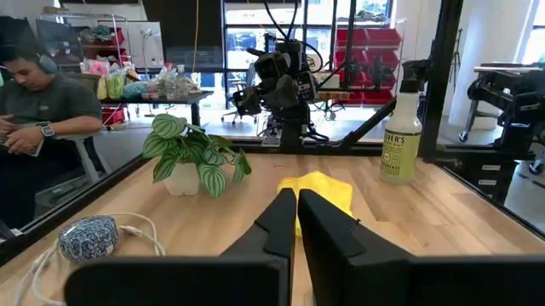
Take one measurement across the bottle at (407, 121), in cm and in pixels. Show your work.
Real size ≈ 5.7 cm
Endpoints: (389, 119), (420, 123)
Apparent size = √((420 - 389)² + (123 - 119)²) = 31 px
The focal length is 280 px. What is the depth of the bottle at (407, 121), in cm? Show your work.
Depth = focal length · real size / apparent size = 280 · 5.7 / 31 = 51.5 cm
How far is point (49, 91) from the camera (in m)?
1.637
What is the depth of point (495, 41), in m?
2.760
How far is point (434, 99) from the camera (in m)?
0.654
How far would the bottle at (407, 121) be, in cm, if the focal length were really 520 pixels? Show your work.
Depth = focal length · real size / apparent size = 520 · 5.7 / 31 = 95.6 cm
